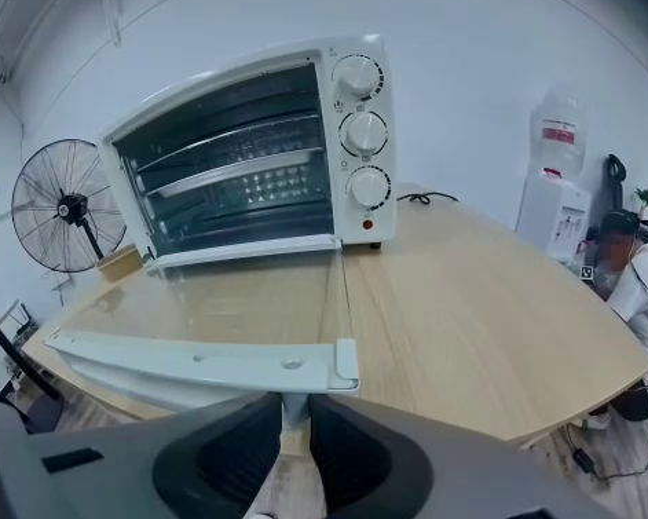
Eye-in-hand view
From where this photo was taken, how far away is the spot at pixel (273, 342)? Roughly is fine. Say it as you would aloud.
seventeen centimetres

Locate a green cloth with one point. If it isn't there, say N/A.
N/A

